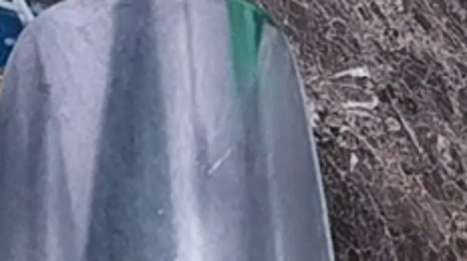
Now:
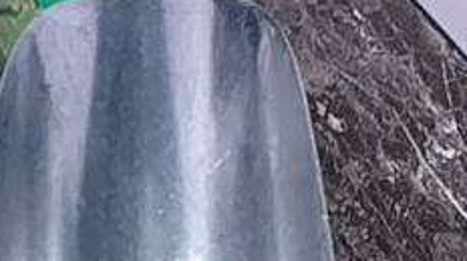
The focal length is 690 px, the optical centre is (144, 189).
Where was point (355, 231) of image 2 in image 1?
[388, 1]
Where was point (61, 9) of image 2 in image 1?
moved
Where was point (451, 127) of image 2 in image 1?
out of view
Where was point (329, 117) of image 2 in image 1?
out of view
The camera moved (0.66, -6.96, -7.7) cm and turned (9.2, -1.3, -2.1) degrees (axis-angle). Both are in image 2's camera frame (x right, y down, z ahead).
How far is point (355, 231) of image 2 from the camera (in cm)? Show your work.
Match in image 1: (388, 1)
Lens distortion: too large to triangulate
Depth by eye ~ 44.2 cm
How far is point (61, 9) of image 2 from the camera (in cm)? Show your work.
Match in image 1: it moved, so can't triangulate
Depth by eye ~ 13.2 cm
